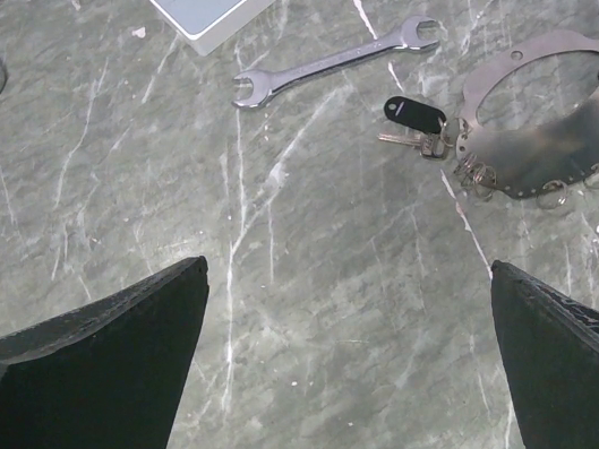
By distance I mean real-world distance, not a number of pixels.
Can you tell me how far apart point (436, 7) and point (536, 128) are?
0.132 meters

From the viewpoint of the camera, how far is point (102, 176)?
0.397 meters

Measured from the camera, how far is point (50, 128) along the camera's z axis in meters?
0.419

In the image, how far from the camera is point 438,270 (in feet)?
1.071

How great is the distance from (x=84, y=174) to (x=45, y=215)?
41mm

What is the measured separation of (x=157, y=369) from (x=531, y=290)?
0.090 m

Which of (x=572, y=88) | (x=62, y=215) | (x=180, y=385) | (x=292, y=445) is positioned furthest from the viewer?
(x=62, y=215)

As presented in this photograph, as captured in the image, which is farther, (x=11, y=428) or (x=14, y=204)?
(x=14, y=204)

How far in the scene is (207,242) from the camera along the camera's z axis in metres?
0.365

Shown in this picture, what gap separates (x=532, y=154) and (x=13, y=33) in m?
0.448

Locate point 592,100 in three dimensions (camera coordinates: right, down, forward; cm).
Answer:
(22.0, -9.4, 33.8)

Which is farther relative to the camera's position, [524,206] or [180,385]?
[524,206]

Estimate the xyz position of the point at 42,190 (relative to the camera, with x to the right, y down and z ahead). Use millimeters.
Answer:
(-195, -26, 403)

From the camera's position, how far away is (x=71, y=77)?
429mm

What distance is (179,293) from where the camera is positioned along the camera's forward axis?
5.28 inches

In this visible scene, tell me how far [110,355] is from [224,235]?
0.265m

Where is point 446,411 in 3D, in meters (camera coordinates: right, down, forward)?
(0.093, 0.118, 0.302)

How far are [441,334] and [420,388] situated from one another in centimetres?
3.7

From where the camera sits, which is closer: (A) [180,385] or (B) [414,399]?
(A) [180,385]

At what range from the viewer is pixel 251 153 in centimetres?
37.8

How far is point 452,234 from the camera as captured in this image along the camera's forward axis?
33.1 cm

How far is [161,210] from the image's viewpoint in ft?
1.244

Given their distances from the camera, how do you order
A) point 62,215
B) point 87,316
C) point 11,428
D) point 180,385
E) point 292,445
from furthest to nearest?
point 62,215
point 292,445
point 180,385
point 87,316
point 11,428
